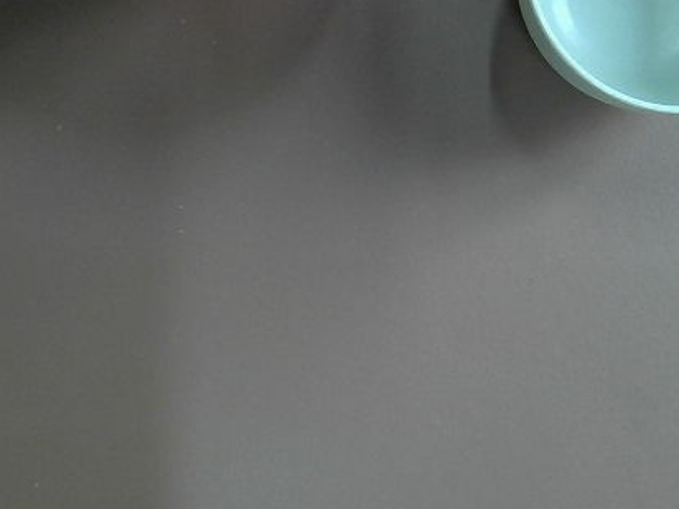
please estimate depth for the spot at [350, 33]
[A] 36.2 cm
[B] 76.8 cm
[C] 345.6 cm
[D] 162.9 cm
[A] 36.2 cm
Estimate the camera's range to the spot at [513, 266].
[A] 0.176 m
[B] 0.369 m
[B] 0.369 m
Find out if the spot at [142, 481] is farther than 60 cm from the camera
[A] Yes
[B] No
[B] No
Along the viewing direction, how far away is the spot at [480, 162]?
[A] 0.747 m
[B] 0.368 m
[B] 0.368 m
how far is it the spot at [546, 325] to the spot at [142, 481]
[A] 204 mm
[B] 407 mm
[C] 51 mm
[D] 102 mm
[A] 204 mm
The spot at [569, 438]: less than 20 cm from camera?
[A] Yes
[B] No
[B] No
